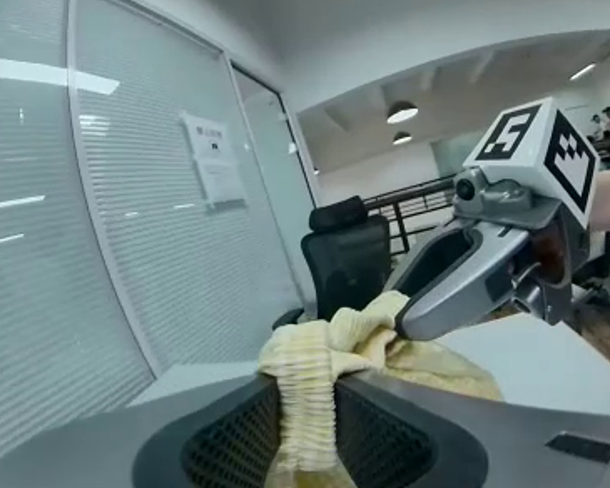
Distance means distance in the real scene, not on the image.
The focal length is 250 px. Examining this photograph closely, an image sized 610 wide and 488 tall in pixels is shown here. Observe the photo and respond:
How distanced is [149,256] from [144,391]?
0.435m

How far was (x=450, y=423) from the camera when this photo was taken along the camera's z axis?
5.2 cm

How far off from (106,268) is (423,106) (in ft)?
14.093

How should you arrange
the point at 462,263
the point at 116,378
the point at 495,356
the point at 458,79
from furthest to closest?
the point at 458,79, the point at 116,378, the point at 495,356, the point at 462,263

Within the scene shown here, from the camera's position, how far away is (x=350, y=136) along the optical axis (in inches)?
148.85

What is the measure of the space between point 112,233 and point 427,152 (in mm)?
4174

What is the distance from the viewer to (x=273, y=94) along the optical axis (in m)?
2.224

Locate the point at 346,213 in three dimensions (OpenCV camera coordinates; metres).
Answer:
(0.231, -0.171, 1.376)

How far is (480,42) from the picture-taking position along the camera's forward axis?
167.1 centimetres

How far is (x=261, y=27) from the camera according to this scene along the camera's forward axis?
222.4cm

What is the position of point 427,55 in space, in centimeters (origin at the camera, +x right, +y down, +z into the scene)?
(111.9, -172.2, 188.5)

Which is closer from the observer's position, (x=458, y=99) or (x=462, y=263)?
(x=462, y=263)

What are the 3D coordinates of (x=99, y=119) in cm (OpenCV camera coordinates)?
(-70.1, -43.5, 67.0)

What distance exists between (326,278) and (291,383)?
1.279m

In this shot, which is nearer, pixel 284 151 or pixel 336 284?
pixel 336 284

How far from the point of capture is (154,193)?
0.848 meters

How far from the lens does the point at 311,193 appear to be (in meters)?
2.424

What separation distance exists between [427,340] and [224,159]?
1346 mm

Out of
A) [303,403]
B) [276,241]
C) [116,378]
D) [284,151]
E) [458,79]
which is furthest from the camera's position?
[458,79]

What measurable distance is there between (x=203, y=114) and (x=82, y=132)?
0.691m

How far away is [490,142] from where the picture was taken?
0.169 metres

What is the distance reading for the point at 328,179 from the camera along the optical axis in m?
4.263

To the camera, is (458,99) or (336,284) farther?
(458,99)
